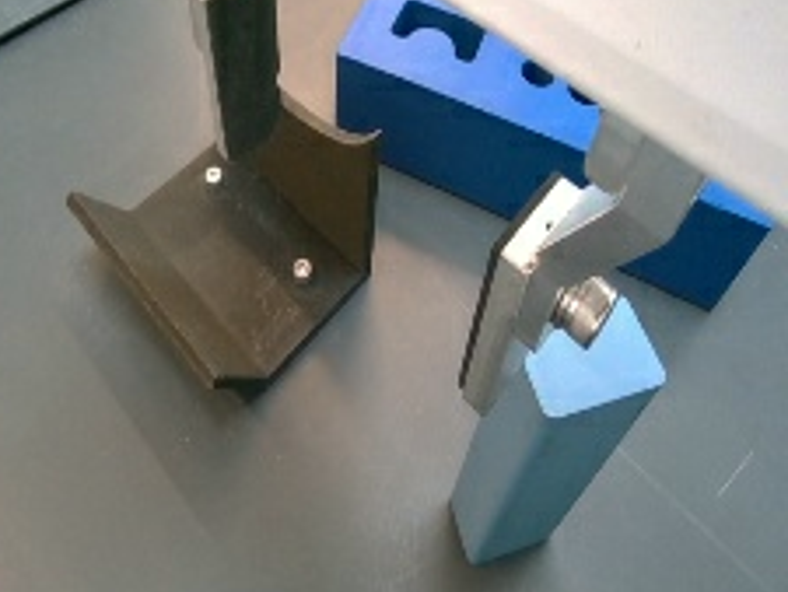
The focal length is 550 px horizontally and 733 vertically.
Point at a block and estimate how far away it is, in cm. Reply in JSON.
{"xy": [527, 464], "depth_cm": 17.4}
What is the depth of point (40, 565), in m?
0.235
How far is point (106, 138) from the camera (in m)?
0.350
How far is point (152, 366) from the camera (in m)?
0.278
